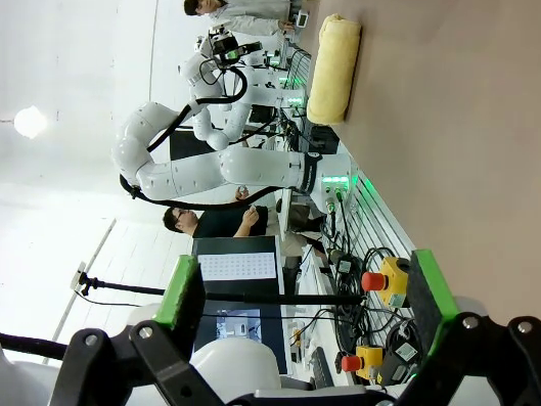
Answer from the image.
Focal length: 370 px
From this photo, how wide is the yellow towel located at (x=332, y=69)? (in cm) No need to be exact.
~8 centimeters
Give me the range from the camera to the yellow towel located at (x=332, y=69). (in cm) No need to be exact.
~70 centimeters
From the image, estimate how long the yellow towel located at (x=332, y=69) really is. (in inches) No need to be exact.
~8 inches
